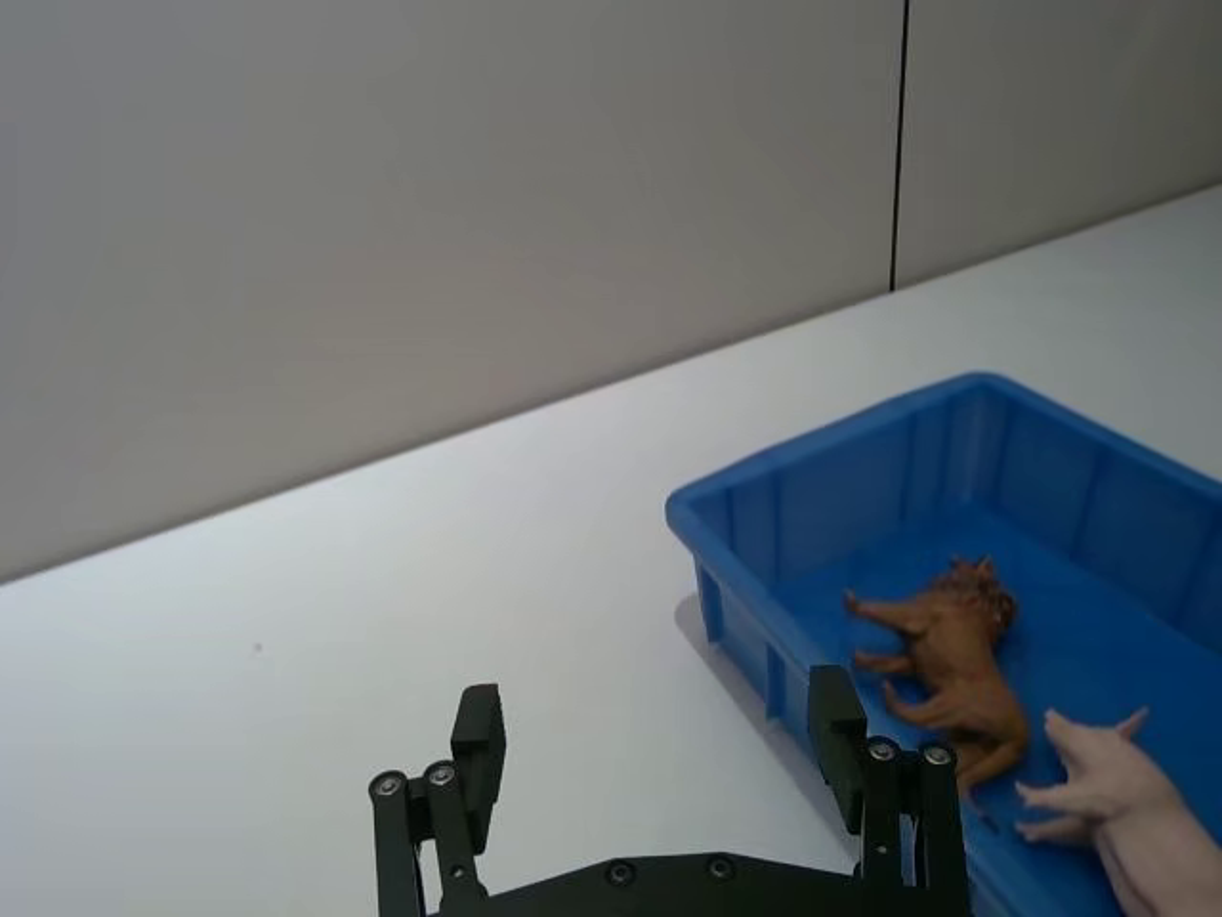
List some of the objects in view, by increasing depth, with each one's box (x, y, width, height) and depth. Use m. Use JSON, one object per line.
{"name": "pink pig figurine", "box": [1016, 709, 206, 208], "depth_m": 0.210}
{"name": "brown lion figurine", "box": [844, 558, 185, 237], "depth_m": 0.276}
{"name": "blue plastic bin", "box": [666, 374, 556, 543], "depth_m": 0.312}

